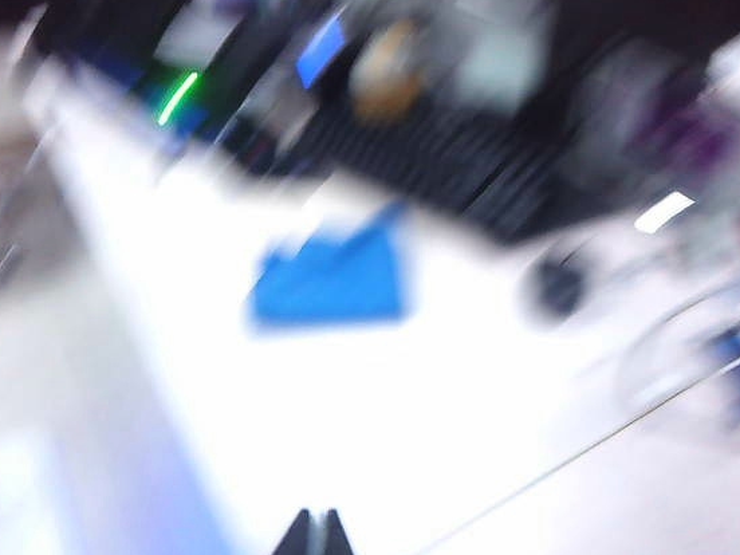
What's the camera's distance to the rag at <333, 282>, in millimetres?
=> 645 mm
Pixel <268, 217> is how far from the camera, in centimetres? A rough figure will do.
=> 76 cm
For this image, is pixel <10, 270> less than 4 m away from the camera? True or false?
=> true
